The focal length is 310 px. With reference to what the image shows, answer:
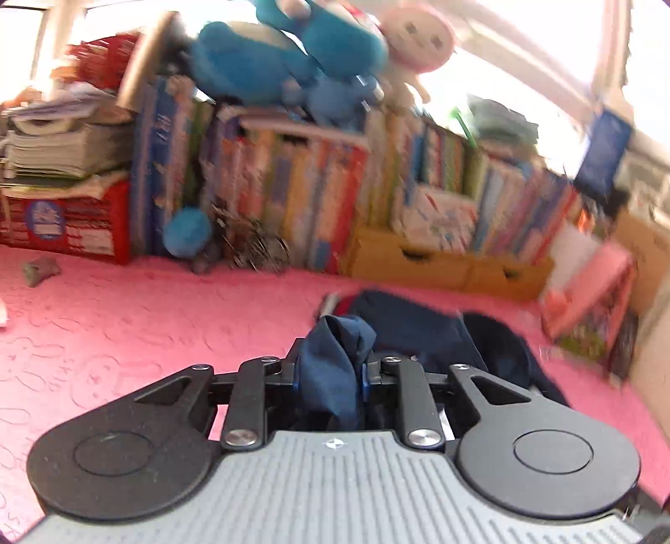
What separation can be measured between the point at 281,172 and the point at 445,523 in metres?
0.490

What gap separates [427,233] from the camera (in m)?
0.517

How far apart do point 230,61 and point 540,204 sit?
633 mm

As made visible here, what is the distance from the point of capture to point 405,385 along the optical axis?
84mm

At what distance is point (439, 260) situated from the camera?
1.762 feet

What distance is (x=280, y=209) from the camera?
503 millimetres

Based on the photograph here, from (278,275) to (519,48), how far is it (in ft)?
2.371

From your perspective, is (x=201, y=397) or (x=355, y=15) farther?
(x=355, y=15)

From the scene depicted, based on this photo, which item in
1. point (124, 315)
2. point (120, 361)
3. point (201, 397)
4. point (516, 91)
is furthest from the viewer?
point (516, 91)

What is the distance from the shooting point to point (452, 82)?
1.701 ft

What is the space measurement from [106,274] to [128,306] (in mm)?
90

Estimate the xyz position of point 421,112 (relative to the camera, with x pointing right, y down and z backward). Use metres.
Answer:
(0.156, -0.285, -0.493)

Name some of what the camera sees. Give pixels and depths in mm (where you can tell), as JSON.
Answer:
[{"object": "navy sleeve", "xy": [402, 322]}, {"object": "red basket", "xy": [67, 226], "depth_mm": 367}]

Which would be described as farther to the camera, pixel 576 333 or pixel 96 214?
pixel 576 333

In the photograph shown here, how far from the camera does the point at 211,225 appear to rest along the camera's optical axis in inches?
17.35

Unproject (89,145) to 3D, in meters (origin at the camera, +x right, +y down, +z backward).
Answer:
(-0.316, -0.163, -0.287)

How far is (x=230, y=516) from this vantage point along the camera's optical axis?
1.47 inches

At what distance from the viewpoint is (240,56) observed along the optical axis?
1.103 ft
